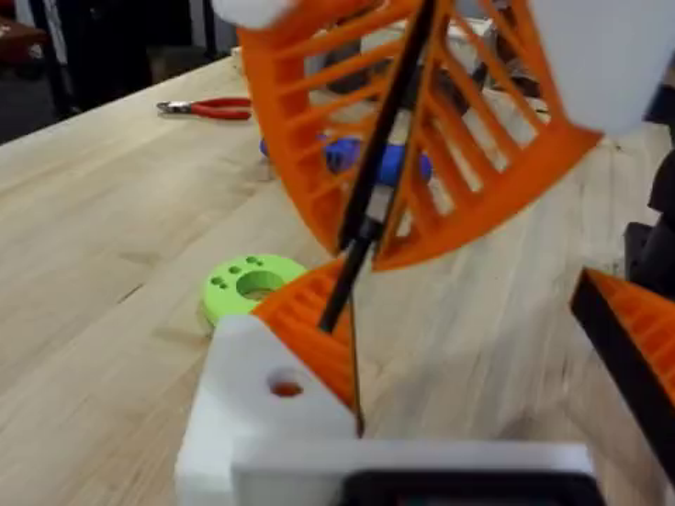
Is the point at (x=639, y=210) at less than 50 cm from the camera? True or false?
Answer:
False.
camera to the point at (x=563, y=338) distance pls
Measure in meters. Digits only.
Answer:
0.406
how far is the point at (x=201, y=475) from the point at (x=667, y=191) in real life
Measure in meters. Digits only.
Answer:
0.424
